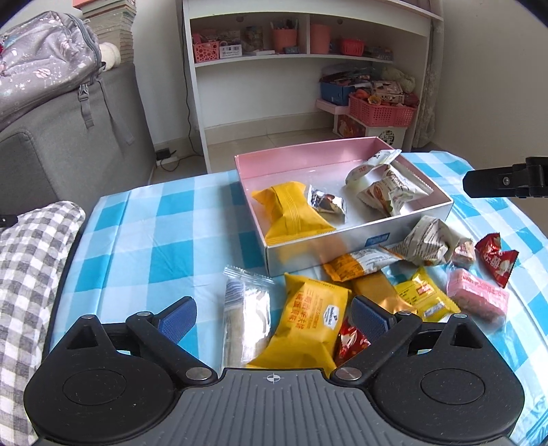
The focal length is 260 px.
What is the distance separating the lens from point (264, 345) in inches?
7.79

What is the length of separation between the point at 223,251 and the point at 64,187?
0.328 metres

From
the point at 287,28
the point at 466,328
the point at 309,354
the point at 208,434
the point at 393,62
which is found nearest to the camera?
the point at 208,434

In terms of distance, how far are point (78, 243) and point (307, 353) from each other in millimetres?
360

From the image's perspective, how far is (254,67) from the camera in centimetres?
101.9

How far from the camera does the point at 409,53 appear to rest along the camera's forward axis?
2.731 feet

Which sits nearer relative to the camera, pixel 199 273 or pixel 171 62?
pixel 199 273

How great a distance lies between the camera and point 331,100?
3.757 ft

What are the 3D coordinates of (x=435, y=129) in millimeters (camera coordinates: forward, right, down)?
(996, 787, -531)

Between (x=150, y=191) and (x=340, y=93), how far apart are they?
3.405ft

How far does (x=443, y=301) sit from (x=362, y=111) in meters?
1.030

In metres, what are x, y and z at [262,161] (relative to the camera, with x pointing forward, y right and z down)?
(0.381, -0.019, -0.116)

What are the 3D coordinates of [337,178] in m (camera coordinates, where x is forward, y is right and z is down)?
(0.386, 0.098, -0.093)

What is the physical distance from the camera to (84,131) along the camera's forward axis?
0.399 meters

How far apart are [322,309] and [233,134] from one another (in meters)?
1.209

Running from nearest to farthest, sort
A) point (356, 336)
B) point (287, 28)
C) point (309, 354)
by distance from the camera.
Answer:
point (309, 354) → point (356, 336) → point (287, 28)

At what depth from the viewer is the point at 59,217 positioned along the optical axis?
0.907ft

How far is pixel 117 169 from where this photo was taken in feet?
1.922

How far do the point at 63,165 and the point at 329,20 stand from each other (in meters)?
1.264

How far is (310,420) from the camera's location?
42mm

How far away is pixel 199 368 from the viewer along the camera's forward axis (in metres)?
0.060

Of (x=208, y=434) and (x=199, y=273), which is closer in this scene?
(x=208, y=434)

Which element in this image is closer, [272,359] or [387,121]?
[272,359]
